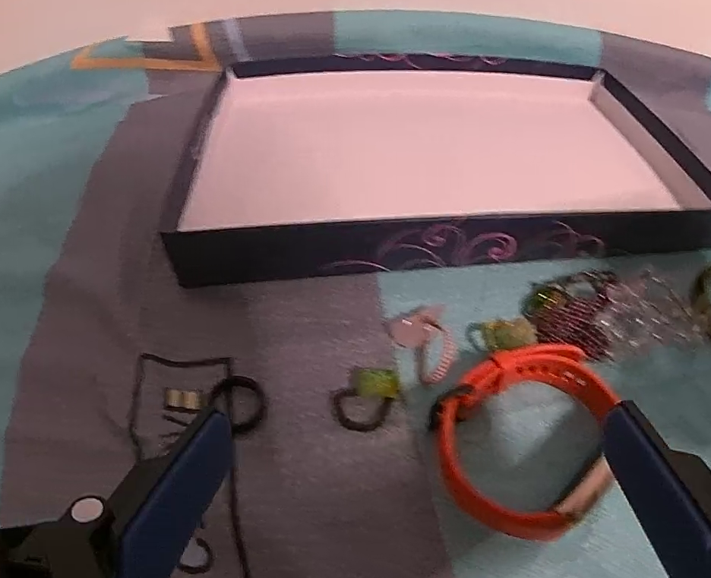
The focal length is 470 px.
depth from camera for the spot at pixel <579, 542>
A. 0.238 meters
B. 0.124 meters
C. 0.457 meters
B
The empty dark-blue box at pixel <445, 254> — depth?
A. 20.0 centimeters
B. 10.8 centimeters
A
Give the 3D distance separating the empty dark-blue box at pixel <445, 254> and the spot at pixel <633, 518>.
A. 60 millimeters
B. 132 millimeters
B
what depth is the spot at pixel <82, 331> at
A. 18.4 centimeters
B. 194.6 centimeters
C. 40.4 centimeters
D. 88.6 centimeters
A
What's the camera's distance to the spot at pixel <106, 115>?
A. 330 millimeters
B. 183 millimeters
A
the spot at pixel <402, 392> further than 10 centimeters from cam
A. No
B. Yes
B
